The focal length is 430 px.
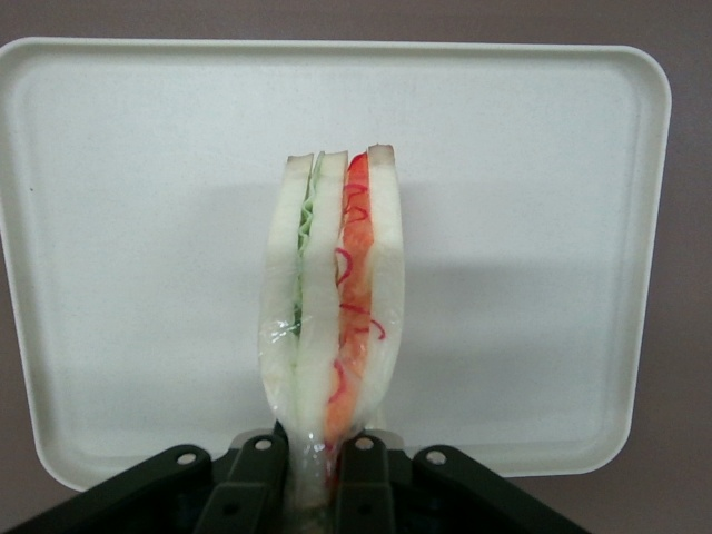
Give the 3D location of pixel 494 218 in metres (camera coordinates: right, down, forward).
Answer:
(0.082, -0.033, 0.260)

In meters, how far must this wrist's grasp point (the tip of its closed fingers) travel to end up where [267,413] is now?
0.128

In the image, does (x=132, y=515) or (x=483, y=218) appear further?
(x=483, y=218)

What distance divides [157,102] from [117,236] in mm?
80

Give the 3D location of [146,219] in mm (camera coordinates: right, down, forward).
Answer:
(-124, -31, 251)

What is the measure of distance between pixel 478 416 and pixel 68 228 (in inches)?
10.96

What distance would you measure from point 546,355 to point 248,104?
23.9 cm

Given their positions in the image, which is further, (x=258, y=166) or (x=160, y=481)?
(x=258, y=166)

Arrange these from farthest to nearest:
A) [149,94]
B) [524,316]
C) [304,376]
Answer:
[524,316], [149,94], [304,376]

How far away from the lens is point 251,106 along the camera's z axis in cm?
24.2

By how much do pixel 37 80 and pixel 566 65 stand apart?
295mm

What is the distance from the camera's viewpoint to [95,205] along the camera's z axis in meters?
0.248

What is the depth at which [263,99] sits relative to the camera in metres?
0.241

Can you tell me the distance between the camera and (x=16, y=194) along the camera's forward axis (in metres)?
0.244

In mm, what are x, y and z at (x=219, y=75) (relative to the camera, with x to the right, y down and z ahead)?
(-77, -110, 238)

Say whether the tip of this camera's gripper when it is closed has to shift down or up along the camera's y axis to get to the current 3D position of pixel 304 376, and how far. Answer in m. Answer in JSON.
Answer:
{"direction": "up", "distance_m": 0.020}

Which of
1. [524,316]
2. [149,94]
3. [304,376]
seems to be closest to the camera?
[304,376]

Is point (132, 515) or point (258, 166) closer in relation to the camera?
point (132, 515)

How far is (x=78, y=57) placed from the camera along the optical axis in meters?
0.232

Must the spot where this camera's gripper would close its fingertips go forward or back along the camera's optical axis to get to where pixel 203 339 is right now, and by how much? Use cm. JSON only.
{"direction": "forward", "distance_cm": 10.2}

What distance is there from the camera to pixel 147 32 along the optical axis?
23.3 cm

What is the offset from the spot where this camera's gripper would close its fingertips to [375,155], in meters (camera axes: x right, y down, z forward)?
(0.019, -0.102, 0.017)

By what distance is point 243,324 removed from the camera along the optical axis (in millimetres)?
265

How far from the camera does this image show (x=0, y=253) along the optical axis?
0.829 feet

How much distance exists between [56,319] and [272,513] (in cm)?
23.3

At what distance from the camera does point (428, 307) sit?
26.8 cm

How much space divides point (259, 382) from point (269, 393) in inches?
5.65
